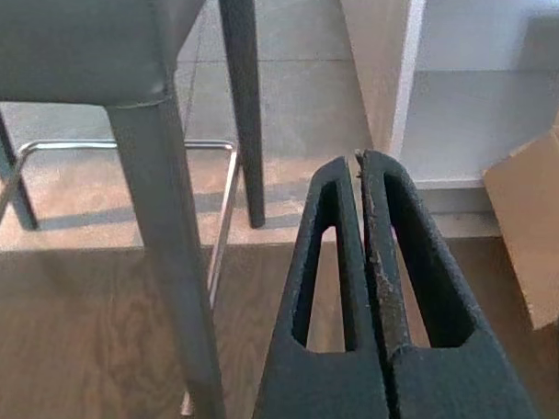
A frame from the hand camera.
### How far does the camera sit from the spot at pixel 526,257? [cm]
It's about 71.7 cm away.

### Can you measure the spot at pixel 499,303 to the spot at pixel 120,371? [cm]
I'd say 55.3 cm.

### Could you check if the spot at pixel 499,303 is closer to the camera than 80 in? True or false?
True.

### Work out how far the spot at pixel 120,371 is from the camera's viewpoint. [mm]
Somewhere near 813 mm.

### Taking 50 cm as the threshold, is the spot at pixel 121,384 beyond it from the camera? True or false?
True.

